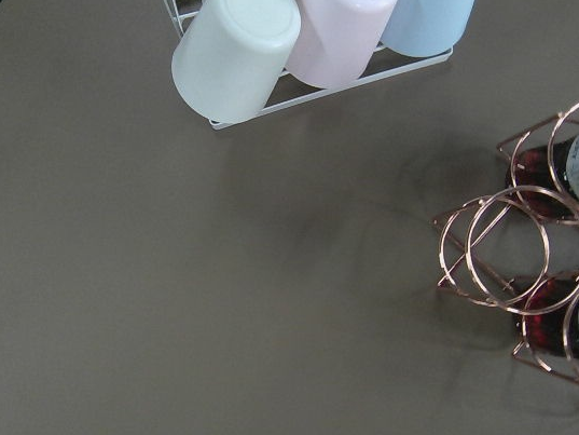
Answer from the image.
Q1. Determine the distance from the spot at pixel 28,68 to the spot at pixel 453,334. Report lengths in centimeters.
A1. 47.4 cm

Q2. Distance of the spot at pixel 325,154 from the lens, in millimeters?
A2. 484 mm

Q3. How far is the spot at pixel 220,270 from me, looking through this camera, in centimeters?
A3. 46.7 cm

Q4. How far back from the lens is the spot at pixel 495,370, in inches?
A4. 18.4 in

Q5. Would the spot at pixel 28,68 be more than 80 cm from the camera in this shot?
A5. no

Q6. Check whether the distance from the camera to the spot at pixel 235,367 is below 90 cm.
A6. yes

